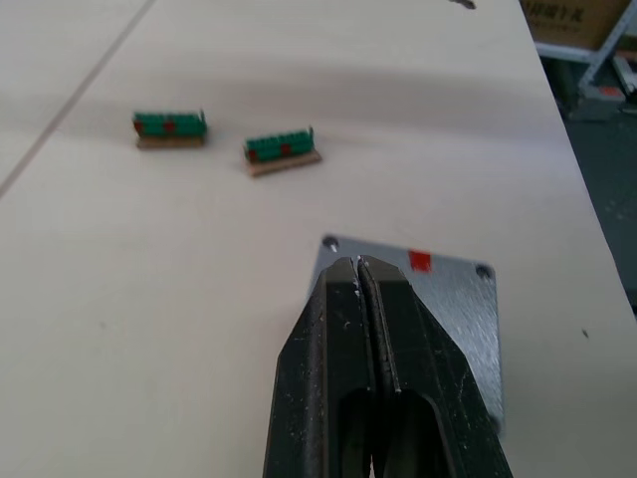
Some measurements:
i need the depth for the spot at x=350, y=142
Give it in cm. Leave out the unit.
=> 28.3
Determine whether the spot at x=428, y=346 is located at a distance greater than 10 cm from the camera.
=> Nope
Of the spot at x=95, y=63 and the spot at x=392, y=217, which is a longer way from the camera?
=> spot at x=95, y=63
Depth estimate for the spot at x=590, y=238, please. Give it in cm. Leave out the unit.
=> 25.2
